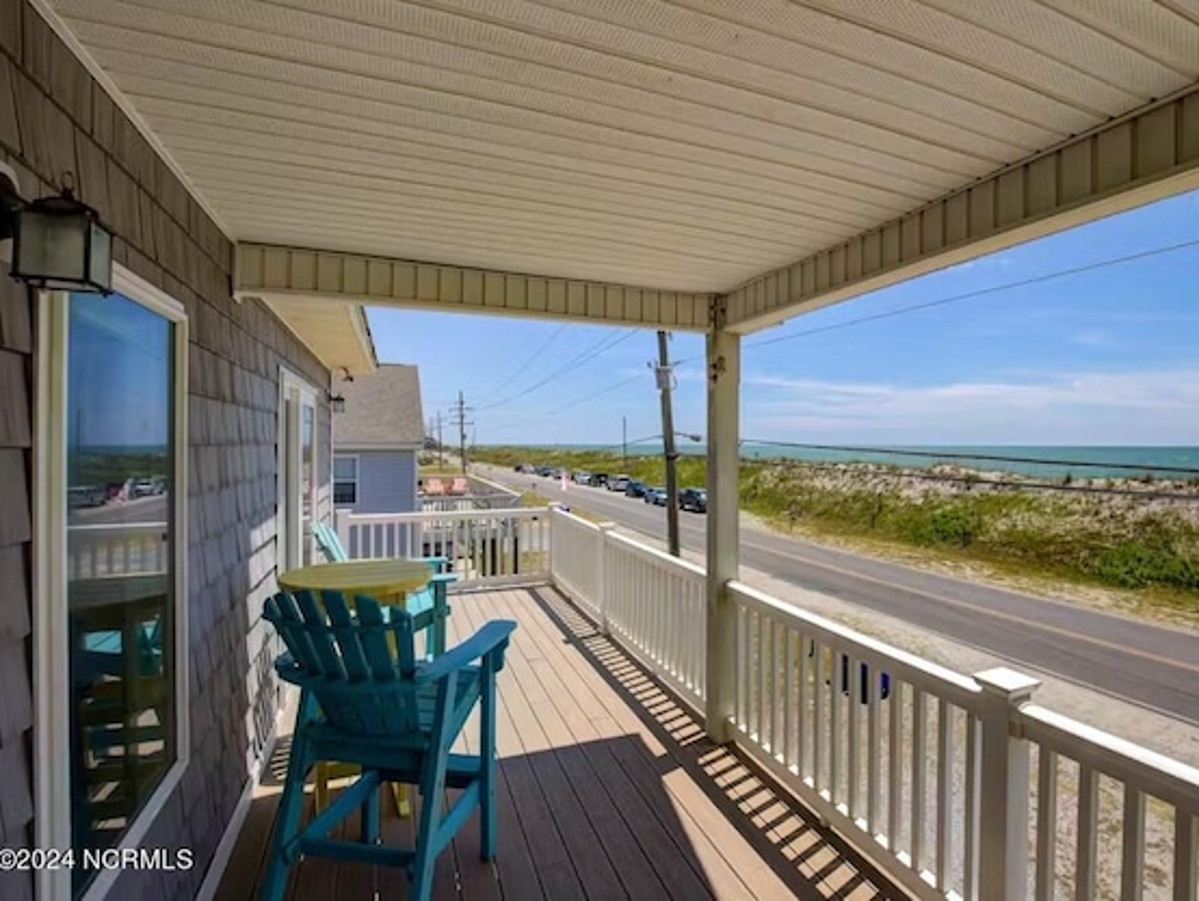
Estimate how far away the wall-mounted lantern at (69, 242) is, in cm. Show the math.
Edge pixels: (64, 187), (64, 291)
True size ≈ 17.4 cm
Apparent size = 291 - 187 = 104 px
Focal length ≈ 630 px
Depth = focal length * true size / apparent size = 630 * 17.4 / 104 = 105.4 cm
